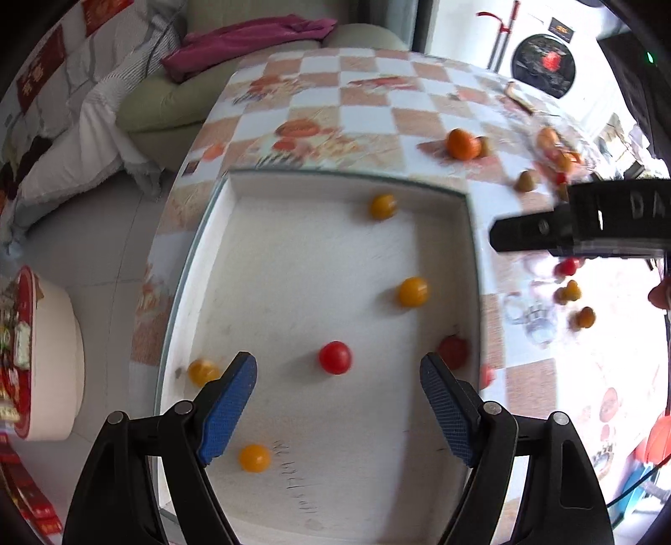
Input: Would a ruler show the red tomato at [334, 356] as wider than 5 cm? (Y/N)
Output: N.
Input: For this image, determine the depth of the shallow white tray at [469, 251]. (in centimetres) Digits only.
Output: 17.1
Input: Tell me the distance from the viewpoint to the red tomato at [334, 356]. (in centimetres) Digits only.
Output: 15.7
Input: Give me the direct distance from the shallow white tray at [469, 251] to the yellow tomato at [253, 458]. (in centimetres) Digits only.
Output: 20.6
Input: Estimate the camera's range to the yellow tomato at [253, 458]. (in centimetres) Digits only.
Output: 13.2
